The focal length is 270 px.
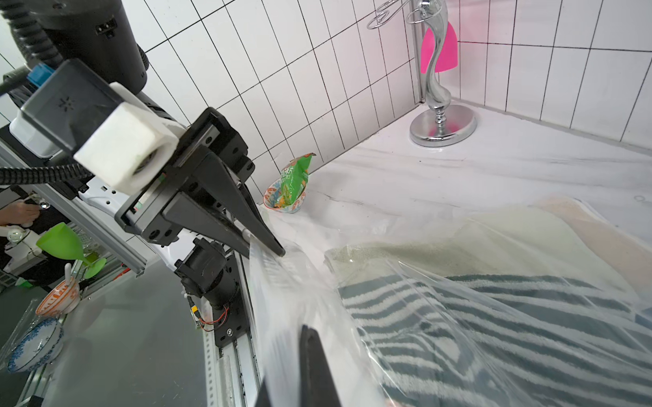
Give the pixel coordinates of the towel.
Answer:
(502,328)

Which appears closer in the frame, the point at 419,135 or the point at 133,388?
the point at 133,388

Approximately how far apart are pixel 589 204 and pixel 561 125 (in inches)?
8.66

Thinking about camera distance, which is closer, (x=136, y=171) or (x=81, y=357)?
(x=136, y=171)

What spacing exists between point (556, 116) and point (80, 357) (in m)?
1.172

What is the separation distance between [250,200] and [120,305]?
2.250 feet

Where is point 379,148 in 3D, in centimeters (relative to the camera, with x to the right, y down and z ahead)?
(14.7, -15.0, 77.9)

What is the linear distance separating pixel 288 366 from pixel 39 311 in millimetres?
933

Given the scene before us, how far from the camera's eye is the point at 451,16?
0.698m

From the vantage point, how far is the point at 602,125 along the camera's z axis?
0.557 meters

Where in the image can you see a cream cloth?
(440, 245)

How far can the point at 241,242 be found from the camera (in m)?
0.184

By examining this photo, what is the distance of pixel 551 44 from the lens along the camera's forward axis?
1.827 ft

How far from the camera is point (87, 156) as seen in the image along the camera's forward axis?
0.316ft

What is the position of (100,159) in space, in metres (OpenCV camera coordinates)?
(-0.092, -0.017, 0.098)

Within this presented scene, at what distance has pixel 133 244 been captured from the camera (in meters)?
0.676

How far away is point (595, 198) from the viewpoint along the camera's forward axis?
0.485 meters

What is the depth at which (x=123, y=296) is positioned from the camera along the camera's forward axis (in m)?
0.665

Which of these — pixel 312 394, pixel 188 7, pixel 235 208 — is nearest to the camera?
pixel 312 394
